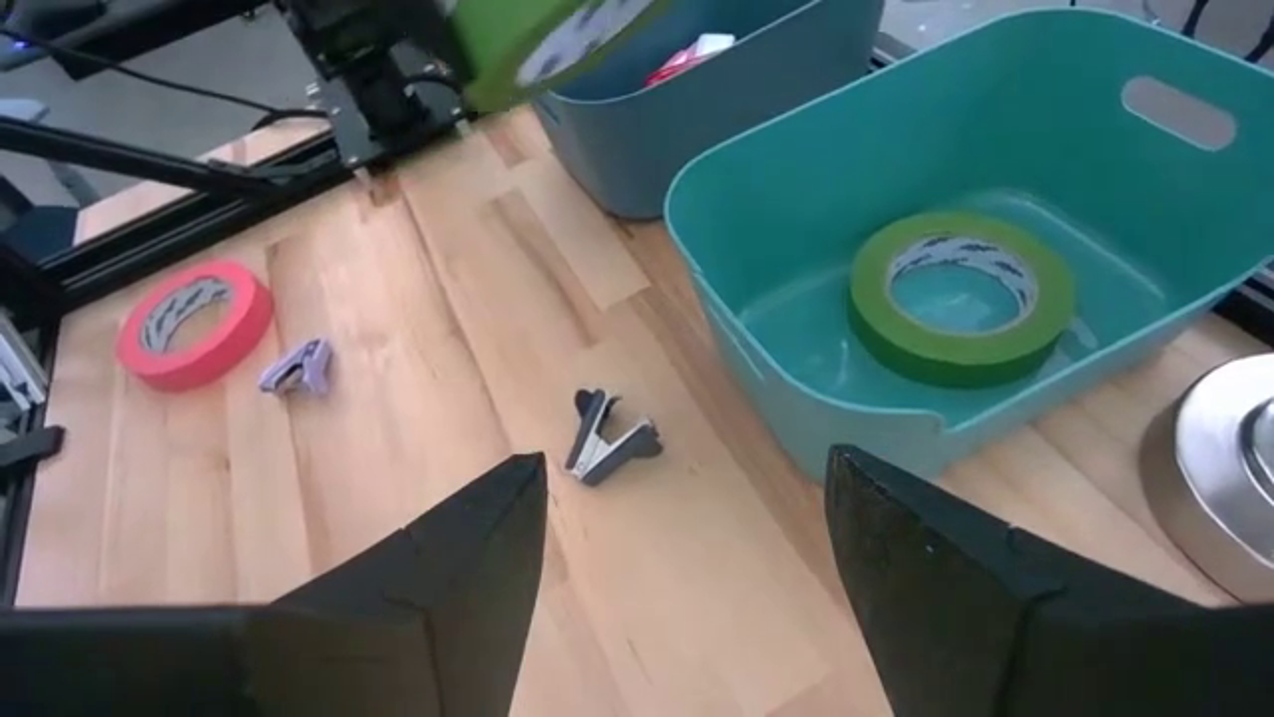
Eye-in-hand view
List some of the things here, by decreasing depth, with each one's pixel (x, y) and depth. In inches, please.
1. red and white packet: [709, 44]; 21.8 in
2. red tape roll: [142, 343]; 20.1 in
3. purple staple remover: [305, 367]; 18.1 in
4. teal plastic bin: [626, 142]; 16.8 in
5. green tape roll: [1042, 285]; 14.3 in
6. teal plastic bin: [1141, 154]; 13.9 in
7. round metal container: [1207, 463]; 11.1 in

